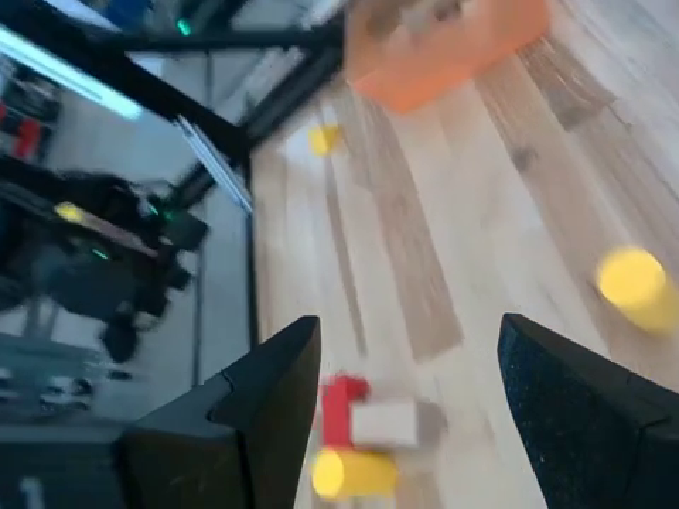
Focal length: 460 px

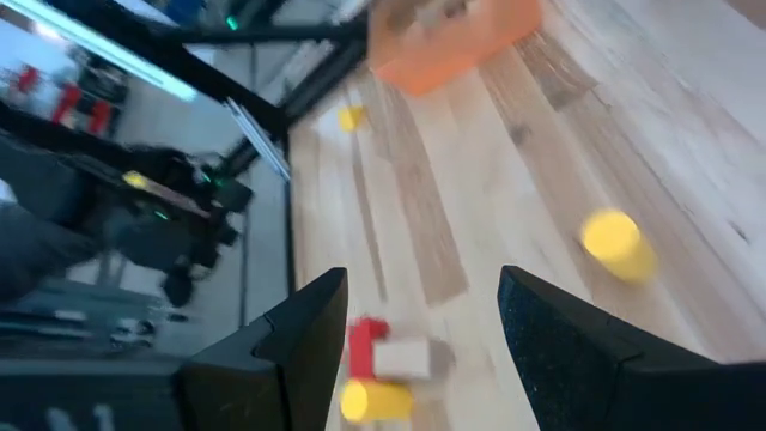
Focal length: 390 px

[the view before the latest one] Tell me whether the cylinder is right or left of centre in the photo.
right

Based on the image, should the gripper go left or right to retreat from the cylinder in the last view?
left

